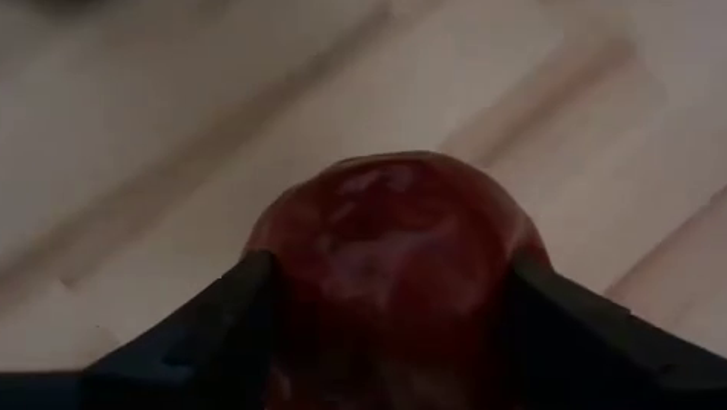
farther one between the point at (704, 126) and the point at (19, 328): the point at (704, 126)
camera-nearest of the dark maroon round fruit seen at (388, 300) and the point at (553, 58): the dark maroon round fruit seen at (388, 300)
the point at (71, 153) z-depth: 0.162 meters
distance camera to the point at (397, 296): 0.086 meters
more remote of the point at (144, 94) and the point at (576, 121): the point at (576, 121)
